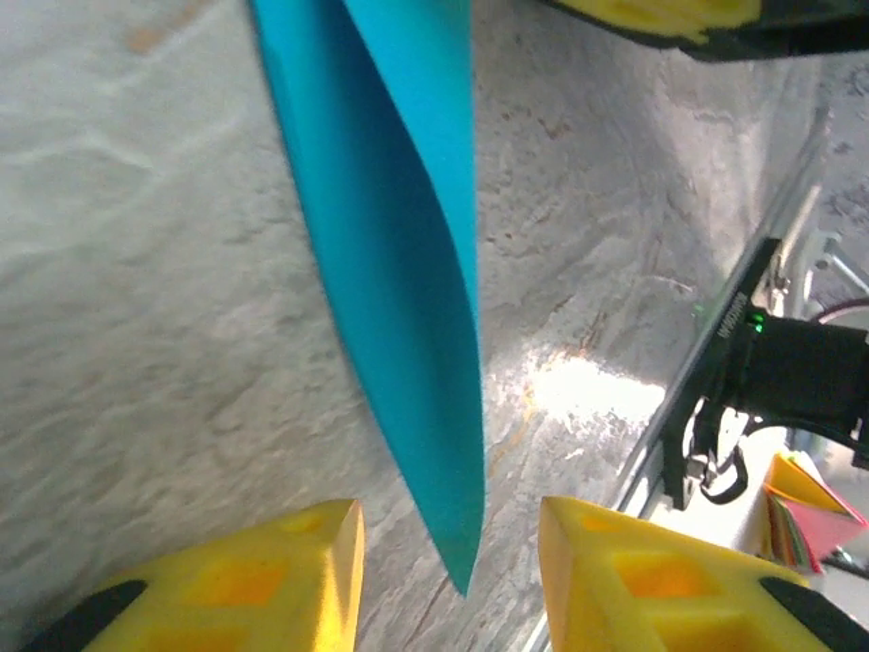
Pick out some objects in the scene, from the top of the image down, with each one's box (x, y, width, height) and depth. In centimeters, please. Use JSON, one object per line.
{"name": "blue paper airplane", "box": [253, 0, 232, 594], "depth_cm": 8.3}
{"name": "colored paper stack", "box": [762, 452, 107, 123], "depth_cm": 59.1}

